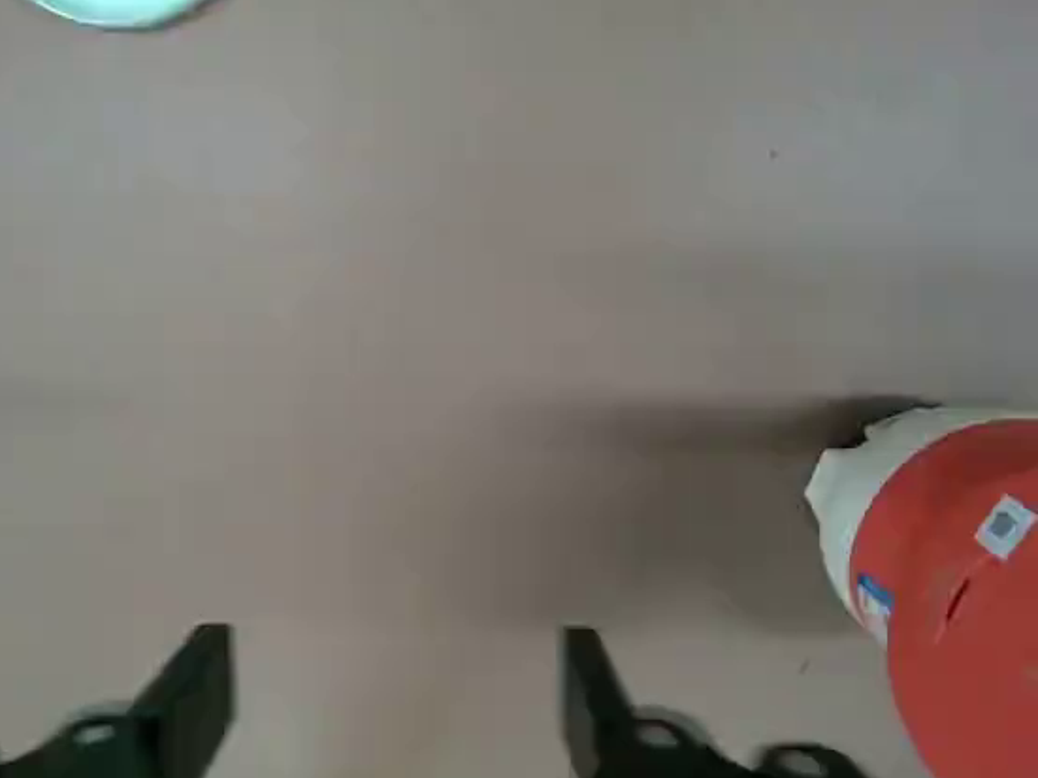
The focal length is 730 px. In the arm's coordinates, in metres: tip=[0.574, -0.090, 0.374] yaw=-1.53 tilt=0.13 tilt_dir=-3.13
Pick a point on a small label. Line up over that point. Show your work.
Small label: pixel (1005, 522)
Spot straight below the gripper: (437, 348)
Offset right in the picture ~ 0.286 m
Offset up in the picture ~ -0.059 m
Picture right, in the arm's axes = (cos(yaw), sin(yaw)) = (cos(-1.53), sin(-1.53)) = (0.041, -0.999)
Picture up, in the arm's axes = (-sin(yaw), cos(yaw)) = (0.999, 0.041)
Move = offset right * picture right + offset up * picture up = 0.286 * (0.041, -0.999) + (-0.059) * (0.999, 0.041) = (-0.047, -0.288) m
Goal = tip + move = (0.574, -0.090) + (-0.047, -0.288) = (0.527, -0.378) m
Distance to move = sqrt((-0.047)**2 + (-0.288)**2) = 0.292 m
Lined up already (within 0.02 m)? 0.292 >= 0.02, so no
